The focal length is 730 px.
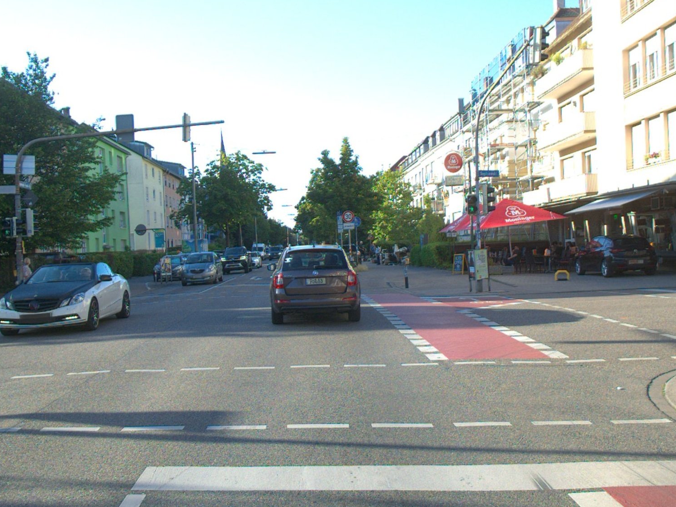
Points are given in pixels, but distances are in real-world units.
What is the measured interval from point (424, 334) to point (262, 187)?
59.8m

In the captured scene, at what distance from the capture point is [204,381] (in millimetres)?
8164

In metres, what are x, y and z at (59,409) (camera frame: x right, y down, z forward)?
(-2.61, 1.40, 6.79)

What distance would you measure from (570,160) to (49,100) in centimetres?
2631

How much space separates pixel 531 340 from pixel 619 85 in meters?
21.4

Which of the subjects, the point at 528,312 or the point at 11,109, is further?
the point at 11,109

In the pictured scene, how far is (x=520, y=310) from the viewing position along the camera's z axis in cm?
1482

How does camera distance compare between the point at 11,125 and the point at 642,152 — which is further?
the point at 11,125

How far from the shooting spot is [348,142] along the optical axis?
4420 centimetres

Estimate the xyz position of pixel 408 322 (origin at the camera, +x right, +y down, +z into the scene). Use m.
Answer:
(1.31, 1.22, 13.62)

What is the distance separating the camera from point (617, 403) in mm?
6891

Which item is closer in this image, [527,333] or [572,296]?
[527,333]

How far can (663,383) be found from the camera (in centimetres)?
778

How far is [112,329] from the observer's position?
14.4 metres

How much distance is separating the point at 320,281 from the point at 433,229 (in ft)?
98.7

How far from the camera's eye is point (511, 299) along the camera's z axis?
18.1 meters

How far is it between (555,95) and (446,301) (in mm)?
25047

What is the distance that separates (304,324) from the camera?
13596mm

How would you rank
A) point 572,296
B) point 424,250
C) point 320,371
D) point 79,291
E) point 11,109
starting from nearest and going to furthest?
1. point 320,371
2. point 79,291
3. point 572,296
4. point 11,109
5. point 424,250

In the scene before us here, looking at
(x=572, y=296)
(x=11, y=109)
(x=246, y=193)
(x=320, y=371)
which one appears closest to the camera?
(x=320, y=371)

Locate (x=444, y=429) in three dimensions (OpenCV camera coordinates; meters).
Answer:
(0.88, 1.38, 6.03)

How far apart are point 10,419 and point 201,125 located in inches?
736

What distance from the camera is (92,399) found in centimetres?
731
